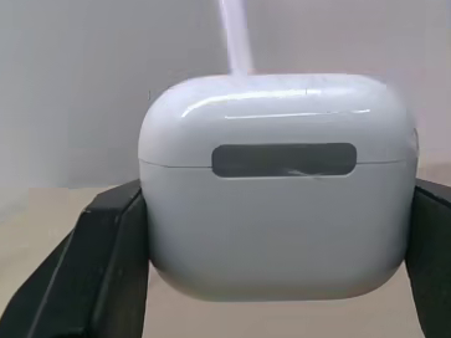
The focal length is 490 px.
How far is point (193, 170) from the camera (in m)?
0.083
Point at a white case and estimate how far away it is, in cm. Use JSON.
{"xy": [278, 177], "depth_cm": 8.3}
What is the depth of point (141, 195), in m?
0.088
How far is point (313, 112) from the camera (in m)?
0.081
